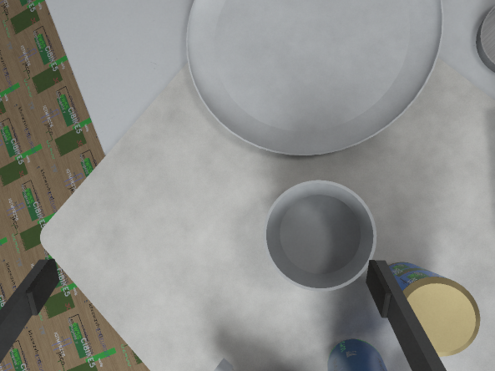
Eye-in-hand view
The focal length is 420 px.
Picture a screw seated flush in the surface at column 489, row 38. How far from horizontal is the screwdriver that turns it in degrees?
90

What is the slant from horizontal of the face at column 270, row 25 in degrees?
0

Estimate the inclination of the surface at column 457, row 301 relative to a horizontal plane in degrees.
0

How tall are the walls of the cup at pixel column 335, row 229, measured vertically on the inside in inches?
2.8

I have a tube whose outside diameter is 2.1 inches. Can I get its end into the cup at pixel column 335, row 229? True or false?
True

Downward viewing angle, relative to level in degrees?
78

